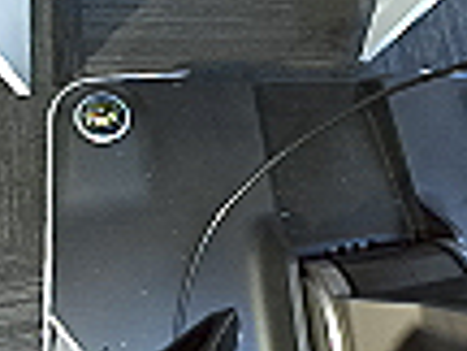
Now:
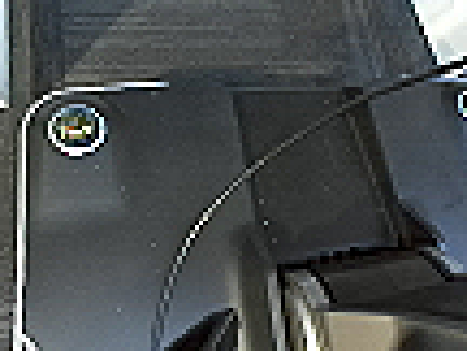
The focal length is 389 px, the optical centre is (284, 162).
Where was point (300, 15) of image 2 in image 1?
[317, 8]
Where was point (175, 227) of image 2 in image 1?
[197, 216]
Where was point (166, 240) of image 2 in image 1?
[188, 228]
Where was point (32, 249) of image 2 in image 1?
[58, 234]
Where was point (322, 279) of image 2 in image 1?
[343, 270]
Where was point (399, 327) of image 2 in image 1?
[422, 315]
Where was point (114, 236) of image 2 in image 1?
[138, 222]
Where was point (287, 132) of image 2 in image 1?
[307, 125]
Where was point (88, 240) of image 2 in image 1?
[113, 226]
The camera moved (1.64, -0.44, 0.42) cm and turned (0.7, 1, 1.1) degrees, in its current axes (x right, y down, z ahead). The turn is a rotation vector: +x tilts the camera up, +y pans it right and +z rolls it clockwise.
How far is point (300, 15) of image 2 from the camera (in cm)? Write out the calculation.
In image 1: (317, 8)
Lens distortion: small
With the camera's turn undone = (317, 8) rotated by (-0.7, -1, -1.1) degrees = (307, 13)
Disparity in x = 307 − 300 = 7 px, too small to triangulate
Depth by eye ≈ 88.0 cm
